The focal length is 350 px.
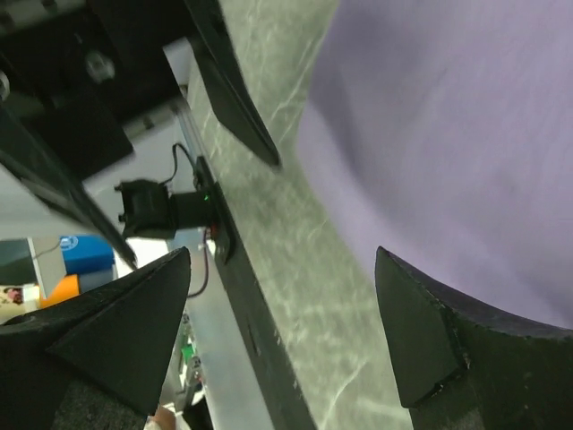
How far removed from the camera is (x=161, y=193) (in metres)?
0.529

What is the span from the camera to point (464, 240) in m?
0.170

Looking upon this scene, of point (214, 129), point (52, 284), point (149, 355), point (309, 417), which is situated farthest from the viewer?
point (52, 284)

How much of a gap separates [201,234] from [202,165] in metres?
0.148

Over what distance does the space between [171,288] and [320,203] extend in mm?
203

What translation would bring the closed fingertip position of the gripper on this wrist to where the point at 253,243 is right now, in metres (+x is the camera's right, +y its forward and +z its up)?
(-0.047, 0.318, -0.021)

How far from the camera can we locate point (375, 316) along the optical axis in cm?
26.6

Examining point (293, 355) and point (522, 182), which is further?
point (293, 355)

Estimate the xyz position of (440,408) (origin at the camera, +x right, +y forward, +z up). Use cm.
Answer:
(3.4, 8.2, -4.6)

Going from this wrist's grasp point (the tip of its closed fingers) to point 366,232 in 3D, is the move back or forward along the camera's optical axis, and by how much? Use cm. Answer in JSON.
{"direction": "forward", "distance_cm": 8.1}

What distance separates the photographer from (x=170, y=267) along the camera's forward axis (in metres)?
0.125

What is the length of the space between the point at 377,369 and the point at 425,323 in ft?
0.674

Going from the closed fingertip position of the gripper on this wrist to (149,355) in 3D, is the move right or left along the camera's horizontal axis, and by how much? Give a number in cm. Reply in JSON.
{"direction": "left", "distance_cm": 3.9}

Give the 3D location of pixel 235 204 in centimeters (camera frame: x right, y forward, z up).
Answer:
(-8.6, 51.7, 1.2)

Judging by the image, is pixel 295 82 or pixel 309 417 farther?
pixel 309 417

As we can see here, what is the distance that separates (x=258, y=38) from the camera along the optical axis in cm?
38.6

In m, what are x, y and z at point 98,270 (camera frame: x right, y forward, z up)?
(-1.454, 2.610, -0.432)

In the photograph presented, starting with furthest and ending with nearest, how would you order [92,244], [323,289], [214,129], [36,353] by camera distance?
[92,244] → [214,129] → [323,289] → [36,353]

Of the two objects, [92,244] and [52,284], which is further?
[92,244]

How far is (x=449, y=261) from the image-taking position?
177mm

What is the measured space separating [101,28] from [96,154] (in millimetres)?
71

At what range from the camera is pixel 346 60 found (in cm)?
22.7

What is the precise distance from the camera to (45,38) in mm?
175

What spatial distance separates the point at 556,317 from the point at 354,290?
15.8 centimetres

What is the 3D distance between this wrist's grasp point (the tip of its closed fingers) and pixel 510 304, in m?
0.104

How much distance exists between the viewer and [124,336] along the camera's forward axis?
0.092 metres

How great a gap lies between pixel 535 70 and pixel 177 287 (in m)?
0.160
